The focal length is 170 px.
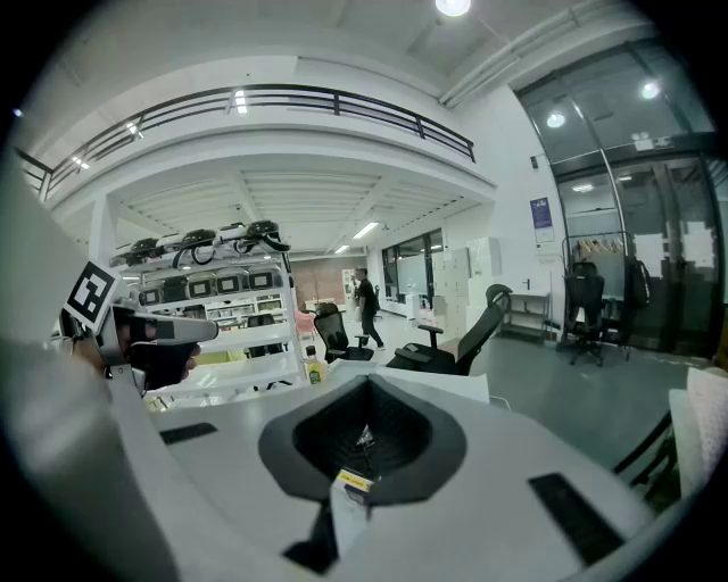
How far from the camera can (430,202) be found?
3.197 metres

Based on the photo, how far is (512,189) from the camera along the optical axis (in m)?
2.053

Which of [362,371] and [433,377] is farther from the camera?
[362,371]

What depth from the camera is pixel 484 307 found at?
2.496 metres

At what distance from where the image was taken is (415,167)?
5.596ft

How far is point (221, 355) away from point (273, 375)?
1.027 m

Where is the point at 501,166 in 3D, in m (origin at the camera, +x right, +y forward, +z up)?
(2.243, 2.101, 2.157)

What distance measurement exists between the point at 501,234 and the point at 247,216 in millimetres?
4503

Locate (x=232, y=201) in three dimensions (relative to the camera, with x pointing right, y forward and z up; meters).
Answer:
(-2.120, 2.067, 1.415)

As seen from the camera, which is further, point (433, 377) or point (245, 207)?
point (245, 207)

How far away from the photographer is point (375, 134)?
1393mm

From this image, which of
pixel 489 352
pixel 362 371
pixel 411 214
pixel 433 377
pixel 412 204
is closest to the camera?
pixel 433 377

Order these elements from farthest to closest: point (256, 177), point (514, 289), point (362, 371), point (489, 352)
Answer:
point (514, 289)
point (489, 352)
point (256, 177)
point (362, 371)

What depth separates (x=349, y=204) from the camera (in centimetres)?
298.8

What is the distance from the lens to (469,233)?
2.976 meters

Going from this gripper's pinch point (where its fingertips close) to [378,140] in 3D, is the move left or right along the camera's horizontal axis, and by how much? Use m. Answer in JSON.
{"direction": "right", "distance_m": 0.101}

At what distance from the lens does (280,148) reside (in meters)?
1.157

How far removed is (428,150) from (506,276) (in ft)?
7.438

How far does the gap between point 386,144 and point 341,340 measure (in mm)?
2514

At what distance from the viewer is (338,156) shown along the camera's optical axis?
53.95 inches

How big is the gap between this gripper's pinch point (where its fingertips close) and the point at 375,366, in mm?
657

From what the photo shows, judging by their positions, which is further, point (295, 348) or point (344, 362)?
point (295, 348)

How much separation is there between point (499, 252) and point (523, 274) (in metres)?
0.546

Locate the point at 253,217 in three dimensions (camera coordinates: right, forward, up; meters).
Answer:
(-1.957, 2.439, 1.267)

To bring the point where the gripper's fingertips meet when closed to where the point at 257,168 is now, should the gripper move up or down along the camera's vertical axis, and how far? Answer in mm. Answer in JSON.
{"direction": "up", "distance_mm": 1294}

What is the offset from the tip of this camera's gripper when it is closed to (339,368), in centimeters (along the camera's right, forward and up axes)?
(-13.1, 64.5, -29.9)

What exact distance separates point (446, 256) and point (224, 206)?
4024mm
